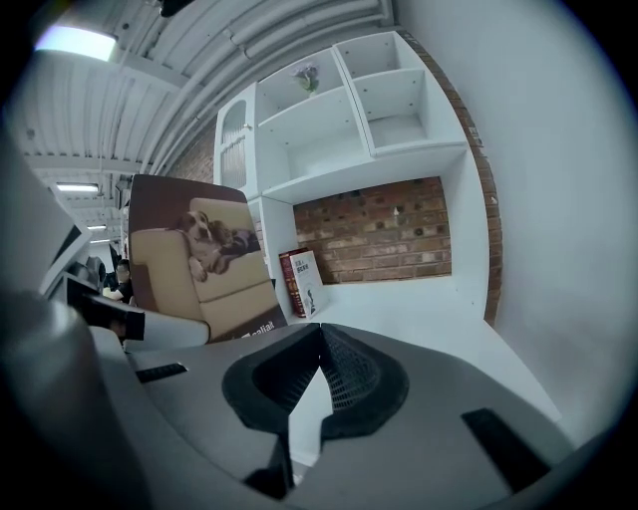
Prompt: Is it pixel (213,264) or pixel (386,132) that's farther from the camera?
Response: pixel (386,132)

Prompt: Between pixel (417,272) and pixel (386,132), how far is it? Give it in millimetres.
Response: 653

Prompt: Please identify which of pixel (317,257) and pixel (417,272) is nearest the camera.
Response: pixel (417,272)

